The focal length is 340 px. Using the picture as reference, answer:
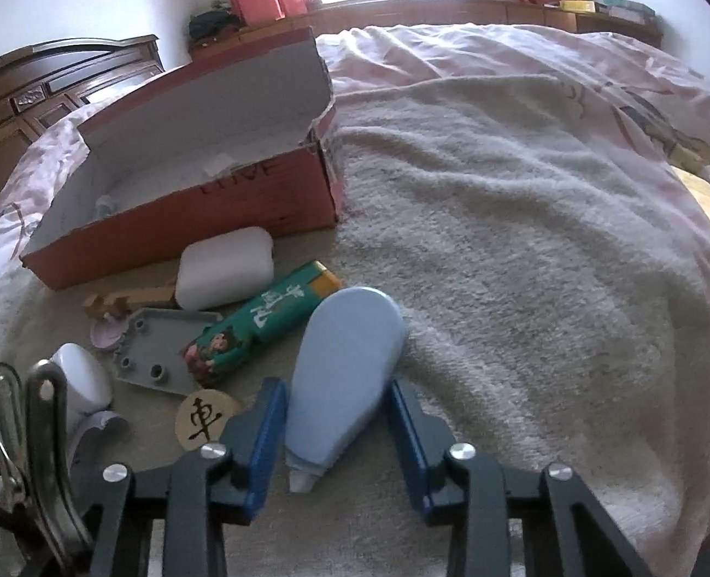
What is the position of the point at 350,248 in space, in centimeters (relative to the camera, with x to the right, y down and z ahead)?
(-0.3, -2.1, 17.5)

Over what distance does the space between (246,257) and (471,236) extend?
0.12 m

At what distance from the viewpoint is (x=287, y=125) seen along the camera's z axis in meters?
0.28

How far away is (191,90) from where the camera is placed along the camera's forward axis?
246mm

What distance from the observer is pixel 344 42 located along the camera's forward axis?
0.43 m

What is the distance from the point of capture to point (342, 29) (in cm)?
178.5

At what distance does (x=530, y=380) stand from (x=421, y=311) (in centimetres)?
5.6

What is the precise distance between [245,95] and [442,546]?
343mm

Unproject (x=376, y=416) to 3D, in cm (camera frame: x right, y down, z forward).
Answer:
(0.8, 4.8, 12.0)

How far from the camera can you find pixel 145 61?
131.5 cm

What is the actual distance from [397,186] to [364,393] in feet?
0.44

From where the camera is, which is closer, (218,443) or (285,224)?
(218,443)

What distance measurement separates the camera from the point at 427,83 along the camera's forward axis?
0.930ft

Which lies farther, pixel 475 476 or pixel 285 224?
pixel 285 224

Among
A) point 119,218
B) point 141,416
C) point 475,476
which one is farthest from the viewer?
point 119,218

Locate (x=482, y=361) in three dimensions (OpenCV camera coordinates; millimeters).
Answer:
(51, 29, 125)

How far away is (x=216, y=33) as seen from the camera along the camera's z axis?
172.6 cm

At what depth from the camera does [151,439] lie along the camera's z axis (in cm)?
12.5

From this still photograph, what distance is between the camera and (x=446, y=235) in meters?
0.17

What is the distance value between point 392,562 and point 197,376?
0.11 metres

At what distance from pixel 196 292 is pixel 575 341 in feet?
0.58

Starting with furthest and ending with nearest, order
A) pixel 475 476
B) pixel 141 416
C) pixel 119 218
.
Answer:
pixel 119 218 → pixel 141 416 → pixel 475 476

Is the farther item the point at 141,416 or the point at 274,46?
the point at 274,46
